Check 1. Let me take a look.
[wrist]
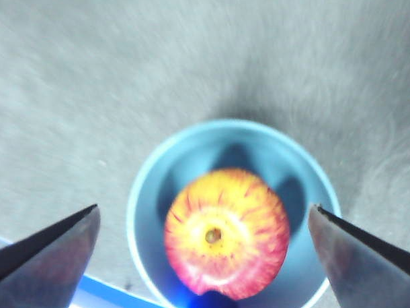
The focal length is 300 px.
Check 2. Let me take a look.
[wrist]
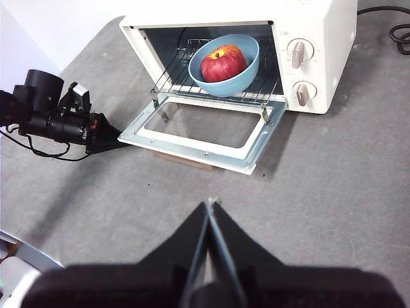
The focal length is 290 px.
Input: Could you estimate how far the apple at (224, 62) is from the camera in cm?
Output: around 44.5 centimeters
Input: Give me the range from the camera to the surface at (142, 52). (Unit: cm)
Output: around 55.9 centimeters
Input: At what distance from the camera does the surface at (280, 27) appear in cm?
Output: around 37.9 centimeters
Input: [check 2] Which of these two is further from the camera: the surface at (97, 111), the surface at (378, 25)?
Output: the surface at (97, 111)
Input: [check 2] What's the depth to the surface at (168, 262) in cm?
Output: around 7.9 centimeters
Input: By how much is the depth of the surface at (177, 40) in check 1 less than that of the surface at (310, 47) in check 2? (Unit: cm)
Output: 15.5 centimeters
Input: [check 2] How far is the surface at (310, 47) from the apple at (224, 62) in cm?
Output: around 12.7 centimeters
